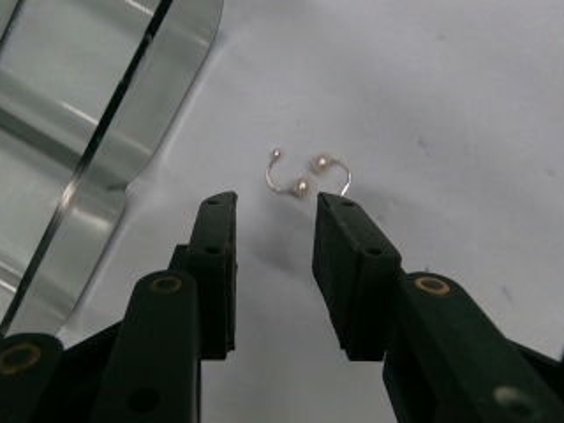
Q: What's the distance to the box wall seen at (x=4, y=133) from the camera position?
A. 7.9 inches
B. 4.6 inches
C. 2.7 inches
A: B. 4.6 inches
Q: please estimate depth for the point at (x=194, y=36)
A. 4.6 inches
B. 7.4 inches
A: A. 4.6 inches
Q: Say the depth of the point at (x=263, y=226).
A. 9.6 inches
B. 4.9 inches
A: B. 4.9 inches
